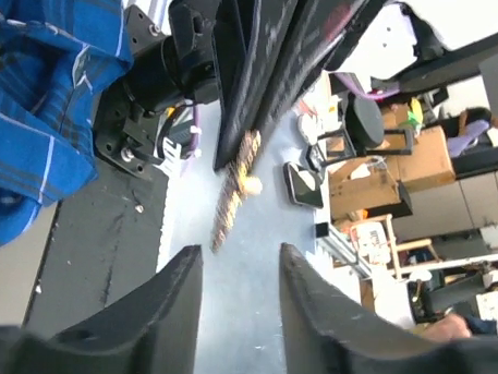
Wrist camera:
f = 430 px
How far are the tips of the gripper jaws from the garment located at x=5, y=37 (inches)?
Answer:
About 10.8 in
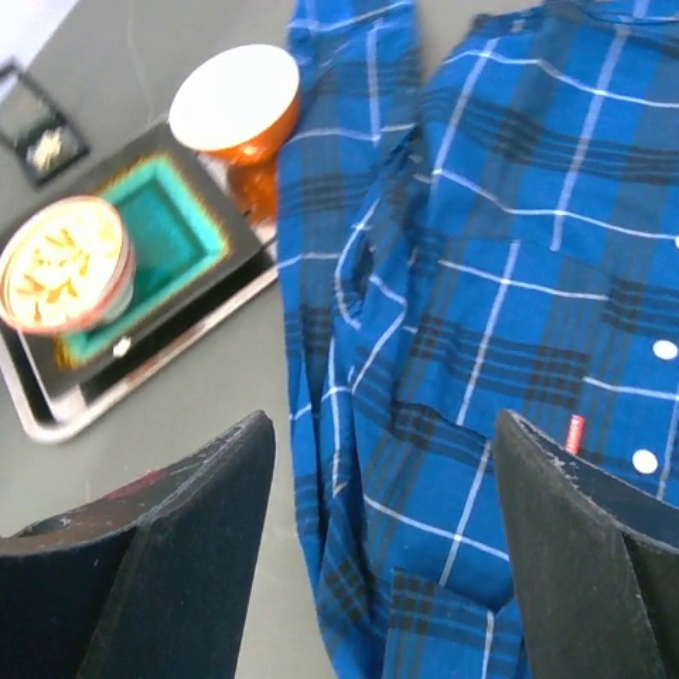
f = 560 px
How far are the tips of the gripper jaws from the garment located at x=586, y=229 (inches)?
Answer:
About 12.5 in
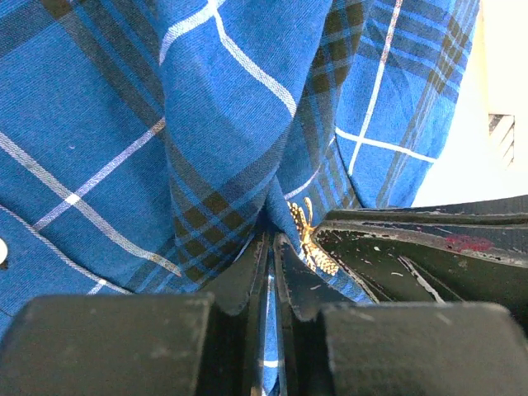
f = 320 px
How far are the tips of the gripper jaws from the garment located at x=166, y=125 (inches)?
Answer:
About 2.9 in
